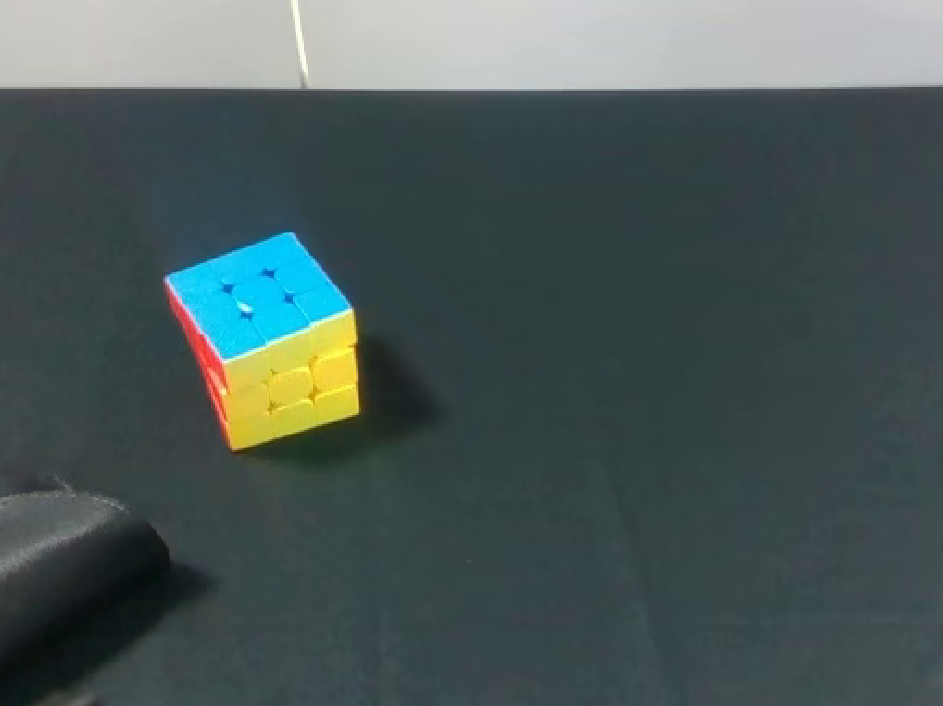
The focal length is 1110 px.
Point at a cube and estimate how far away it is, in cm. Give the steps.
Position in the image: (265, 338)
Edge pixels: (240, 250), (305, 429)
Size in pixels = sqrt((305 - 240)^2 + (429 - 250)^2) = 190 px
Actual size ≈ 7.8 cm
Depth = focal length * actual size / size in pixels = 1110 * 7.8 / 190 = 45.6 cm
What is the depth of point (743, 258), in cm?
55.8
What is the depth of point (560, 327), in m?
0.52
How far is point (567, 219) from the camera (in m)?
0.58
